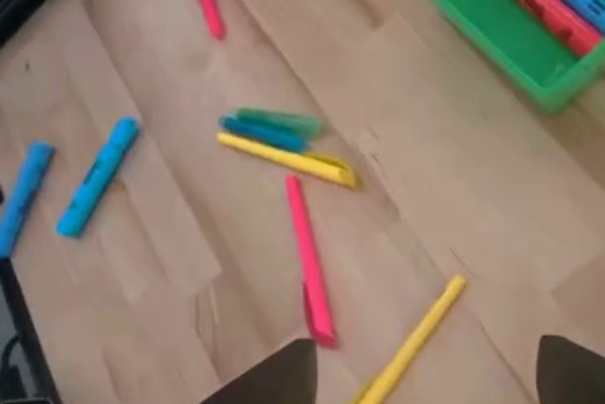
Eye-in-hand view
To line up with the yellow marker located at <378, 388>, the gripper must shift left.
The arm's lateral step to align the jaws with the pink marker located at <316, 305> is 56mm to the left.
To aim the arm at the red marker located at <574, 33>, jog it 113mm to the right and 78mm up.
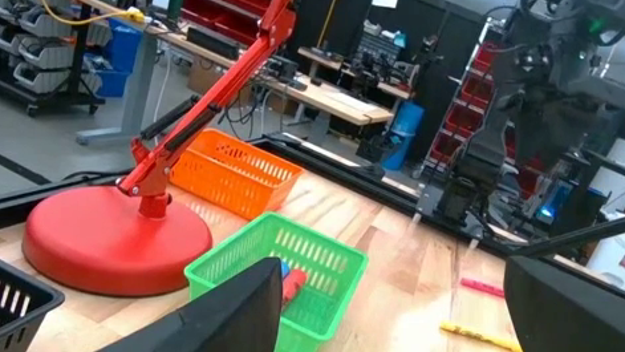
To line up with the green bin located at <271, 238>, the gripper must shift left.
